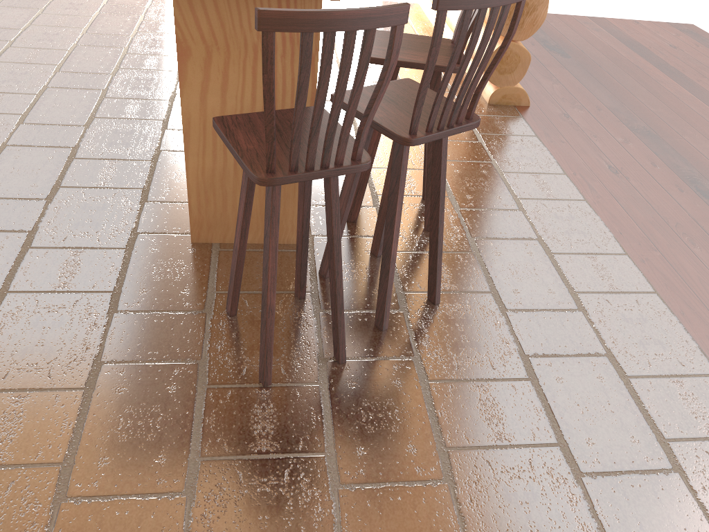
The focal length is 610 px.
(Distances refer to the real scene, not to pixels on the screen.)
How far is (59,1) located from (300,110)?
4937 mm

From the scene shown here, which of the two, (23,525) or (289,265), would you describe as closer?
(23,525)

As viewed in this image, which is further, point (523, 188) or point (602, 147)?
point (602, 147)

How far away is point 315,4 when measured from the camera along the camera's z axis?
2268 mm

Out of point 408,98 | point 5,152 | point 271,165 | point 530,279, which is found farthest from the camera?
point 5,152

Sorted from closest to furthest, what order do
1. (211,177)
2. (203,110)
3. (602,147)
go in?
(203,110) → (211,177) → (602,147)

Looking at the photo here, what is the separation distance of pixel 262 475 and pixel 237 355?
1.73 ft

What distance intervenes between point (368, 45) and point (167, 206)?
72.0 inches

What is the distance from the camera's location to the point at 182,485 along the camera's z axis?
74.2 inches

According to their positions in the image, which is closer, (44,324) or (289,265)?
(44,324)

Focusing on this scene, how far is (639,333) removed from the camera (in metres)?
2.67

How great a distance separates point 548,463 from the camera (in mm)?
2085

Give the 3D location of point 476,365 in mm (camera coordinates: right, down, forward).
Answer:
(481, 391, 2416)

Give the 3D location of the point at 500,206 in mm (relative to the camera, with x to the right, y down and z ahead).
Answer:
(806, -327, 3396)

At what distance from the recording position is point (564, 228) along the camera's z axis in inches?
129

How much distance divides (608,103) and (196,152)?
355cm

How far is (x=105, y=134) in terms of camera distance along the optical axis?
360 cm

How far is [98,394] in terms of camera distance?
6.96ft

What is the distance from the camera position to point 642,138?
14.2 ft

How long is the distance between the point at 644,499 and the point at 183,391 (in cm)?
160

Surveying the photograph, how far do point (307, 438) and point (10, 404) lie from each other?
3.28 feet

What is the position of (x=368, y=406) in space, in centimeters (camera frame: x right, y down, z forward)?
(5, 50, 220)

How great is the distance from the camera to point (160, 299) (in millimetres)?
2532
